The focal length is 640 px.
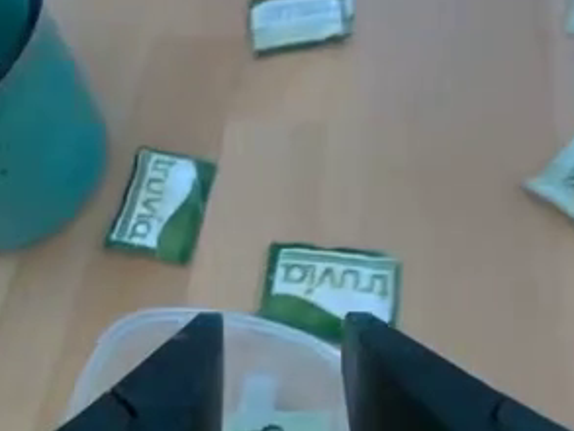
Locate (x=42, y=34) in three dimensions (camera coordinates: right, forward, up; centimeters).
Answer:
(-8.6, 21.5, 6.4)

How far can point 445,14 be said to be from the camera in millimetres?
312

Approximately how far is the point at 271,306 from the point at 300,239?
0.103 ft

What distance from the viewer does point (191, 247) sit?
265mm

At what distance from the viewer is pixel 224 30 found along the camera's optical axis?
0.32m

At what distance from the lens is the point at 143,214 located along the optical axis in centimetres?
27.3

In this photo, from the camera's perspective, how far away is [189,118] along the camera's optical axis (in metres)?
0.30

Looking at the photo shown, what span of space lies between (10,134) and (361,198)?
14.1 cm

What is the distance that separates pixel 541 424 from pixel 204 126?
24.2 cm

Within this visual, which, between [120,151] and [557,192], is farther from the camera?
[120,151]

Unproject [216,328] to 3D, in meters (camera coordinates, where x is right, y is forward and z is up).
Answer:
(-0.011, 0.096, -0.017)

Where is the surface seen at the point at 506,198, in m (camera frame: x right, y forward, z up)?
(0.085, 0.263, 0.006)

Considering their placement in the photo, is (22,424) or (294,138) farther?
(294,138)

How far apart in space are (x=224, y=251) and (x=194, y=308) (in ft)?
0.09

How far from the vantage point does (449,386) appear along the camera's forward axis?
7.9 cm

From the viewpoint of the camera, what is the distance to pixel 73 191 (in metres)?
0.27

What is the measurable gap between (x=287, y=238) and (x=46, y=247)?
0.351ft

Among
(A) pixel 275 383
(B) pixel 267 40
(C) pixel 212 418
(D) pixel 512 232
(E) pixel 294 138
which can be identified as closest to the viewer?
(C) pixel 212 418

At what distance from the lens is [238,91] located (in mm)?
302

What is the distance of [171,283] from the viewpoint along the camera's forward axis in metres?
0.26

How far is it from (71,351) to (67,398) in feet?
0.06

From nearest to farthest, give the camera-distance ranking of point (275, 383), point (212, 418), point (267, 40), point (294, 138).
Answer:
point (212, 418) → point (275, 383) → point (294, 138) → point (267, 40)

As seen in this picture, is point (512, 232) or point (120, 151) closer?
point (512, 232)
